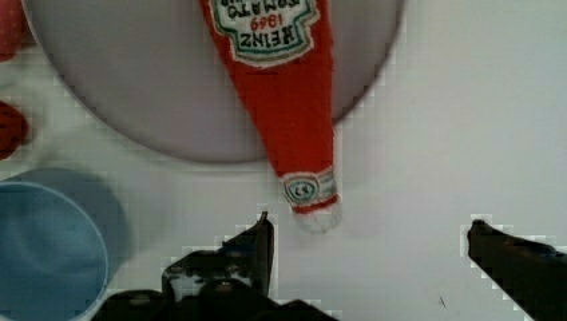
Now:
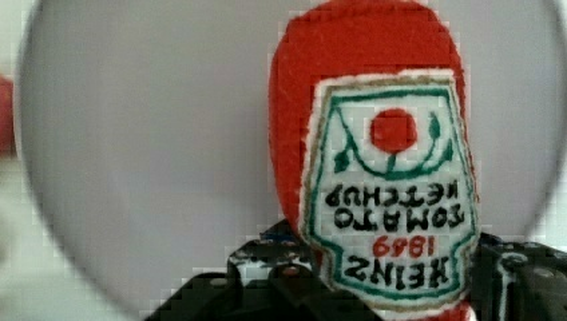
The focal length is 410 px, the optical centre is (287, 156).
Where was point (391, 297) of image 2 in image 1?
moved
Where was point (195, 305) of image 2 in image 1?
on the gripper
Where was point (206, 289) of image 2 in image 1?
on the gripper
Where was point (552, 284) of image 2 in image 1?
on the gripper
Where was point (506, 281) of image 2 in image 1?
on the gripper
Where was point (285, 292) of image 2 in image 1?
on the gripper
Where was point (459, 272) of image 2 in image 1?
moved
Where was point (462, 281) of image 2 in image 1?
moved
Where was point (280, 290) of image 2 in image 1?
on the gripper
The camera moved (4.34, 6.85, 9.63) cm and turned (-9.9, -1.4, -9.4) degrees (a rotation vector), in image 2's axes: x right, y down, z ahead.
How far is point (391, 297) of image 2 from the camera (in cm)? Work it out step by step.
Same point in image 1: it moved, so can't triangulate
Depth by eye ≈ 11.8 cm
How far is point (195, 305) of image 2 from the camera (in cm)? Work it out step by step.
Same point in image 1: it moves with the camera, so can't triangulate
Depth by eye ≈ 9.3 cm
